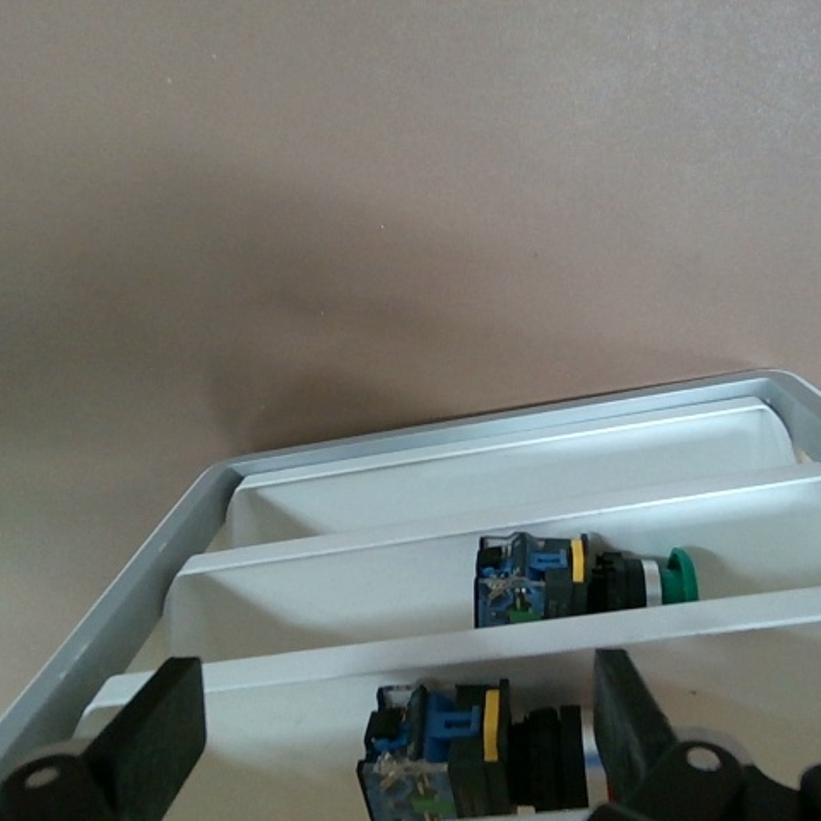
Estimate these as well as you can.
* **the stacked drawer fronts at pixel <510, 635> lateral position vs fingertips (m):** right: 0.029
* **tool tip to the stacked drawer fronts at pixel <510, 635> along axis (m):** 0.024
